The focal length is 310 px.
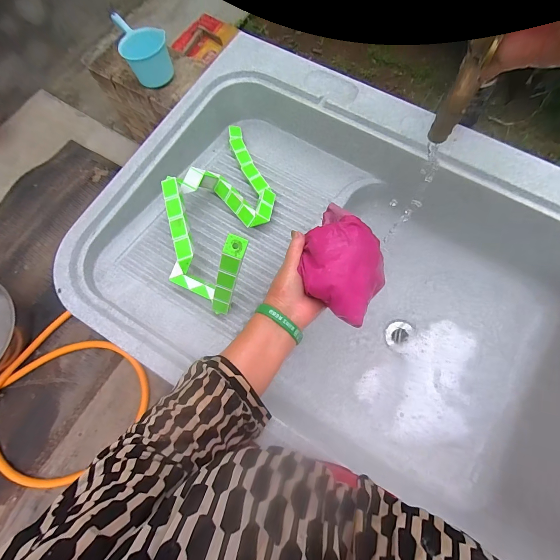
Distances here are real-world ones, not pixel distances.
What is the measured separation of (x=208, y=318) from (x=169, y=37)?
233.4 centimetres

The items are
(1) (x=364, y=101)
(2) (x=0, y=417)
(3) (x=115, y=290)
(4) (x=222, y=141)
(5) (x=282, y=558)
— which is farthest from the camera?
(2) (x=0, y=417)

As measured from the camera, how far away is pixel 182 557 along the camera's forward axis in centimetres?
15.7

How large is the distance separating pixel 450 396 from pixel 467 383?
3.9cm

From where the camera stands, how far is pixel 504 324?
0.58 metres

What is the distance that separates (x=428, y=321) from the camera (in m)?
0.59

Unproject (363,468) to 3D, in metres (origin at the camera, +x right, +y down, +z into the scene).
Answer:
(0.139, 0.314, 0.510)

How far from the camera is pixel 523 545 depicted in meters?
0.39

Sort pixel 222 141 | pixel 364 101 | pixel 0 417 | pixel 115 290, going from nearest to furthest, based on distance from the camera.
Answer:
pixel 115 290 < pixel 364 101 < pixel 222 141 < pixel 0 417

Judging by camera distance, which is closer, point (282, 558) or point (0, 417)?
point (282, 558)

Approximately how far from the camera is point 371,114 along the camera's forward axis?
0.50m

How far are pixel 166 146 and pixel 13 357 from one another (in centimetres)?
99.3

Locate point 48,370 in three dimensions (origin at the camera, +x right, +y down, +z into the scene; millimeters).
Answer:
(-804, 312, 1063)

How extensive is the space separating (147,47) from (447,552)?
4.436ft

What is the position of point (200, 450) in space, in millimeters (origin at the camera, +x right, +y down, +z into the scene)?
(-76, 162, 292)

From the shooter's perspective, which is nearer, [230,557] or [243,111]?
[230,557]

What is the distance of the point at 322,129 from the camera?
0.55 metres

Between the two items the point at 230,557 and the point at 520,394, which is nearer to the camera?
the point at 230,557

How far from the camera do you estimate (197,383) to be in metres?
0.32

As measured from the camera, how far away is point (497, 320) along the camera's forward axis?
0.59 metres

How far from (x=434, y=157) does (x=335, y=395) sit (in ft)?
1.42

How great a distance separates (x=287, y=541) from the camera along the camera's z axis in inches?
6.72

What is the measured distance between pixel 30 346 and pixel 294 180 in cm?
110.0
